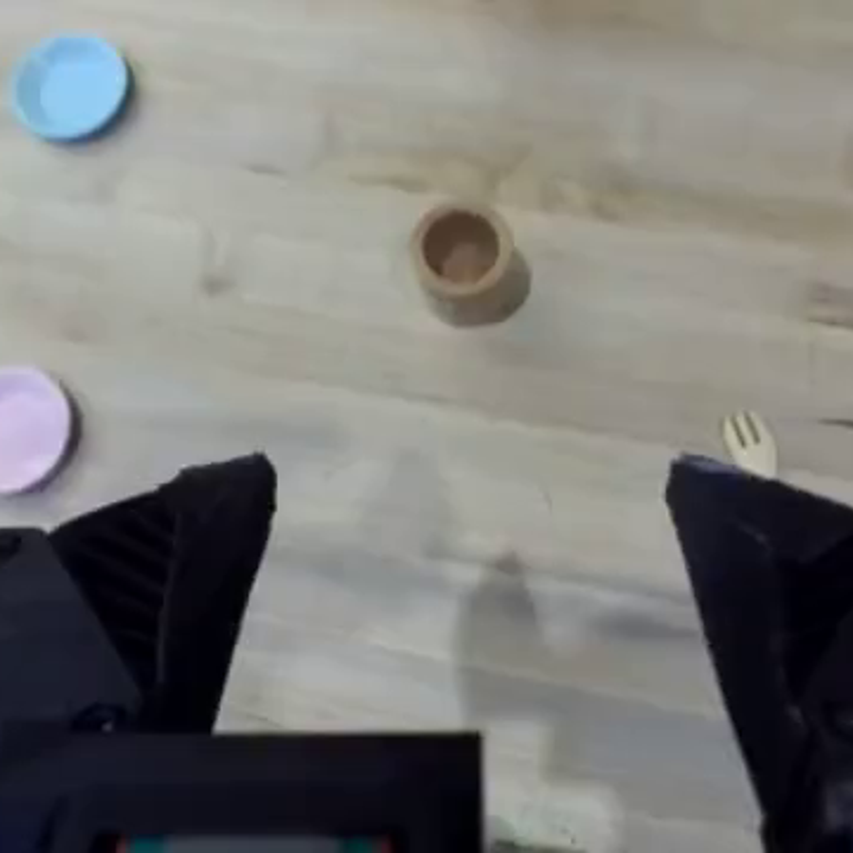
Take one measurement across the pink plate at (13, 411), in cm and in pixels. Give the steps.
Actual size ≈ 7.8 cm
Edge pixels: (9, 368), (9, 494)
Apparent size = 494 - 368 = 126 px
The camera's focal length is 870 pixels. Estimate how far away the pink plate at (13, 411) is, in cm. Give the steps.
Depth = focal length * actual size / apparent size = 870 * 7.8 / 126 = 53.9 cm
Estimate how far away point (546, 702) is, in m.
0.490
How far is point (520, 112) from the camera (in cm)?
56.3
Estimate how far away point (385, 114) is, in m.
0.569
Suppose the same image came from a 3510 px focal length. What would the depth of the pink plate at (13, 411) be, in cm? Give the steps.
Depth = focal length * actual size / apparent size = 3510 * 7.8 / 126 = 217.3 cm
